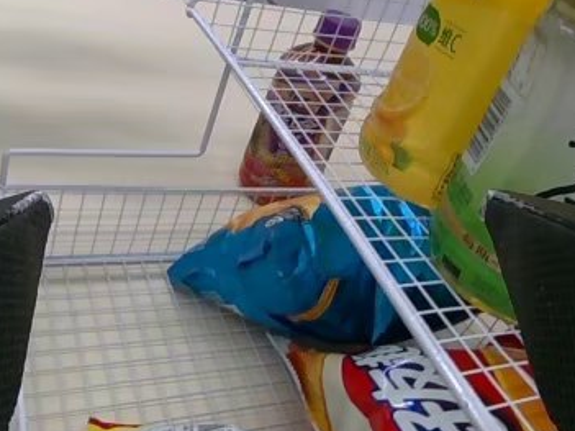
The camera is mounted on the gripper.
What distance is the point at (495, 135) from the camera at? Roughly 22.8 cm.
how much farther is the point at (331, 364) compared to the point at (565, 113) Roughly 11.1 cm.
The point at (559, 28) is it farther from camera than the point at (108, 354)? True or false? False.
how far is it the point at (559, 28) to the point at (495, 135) Roughly 4.2 cm.
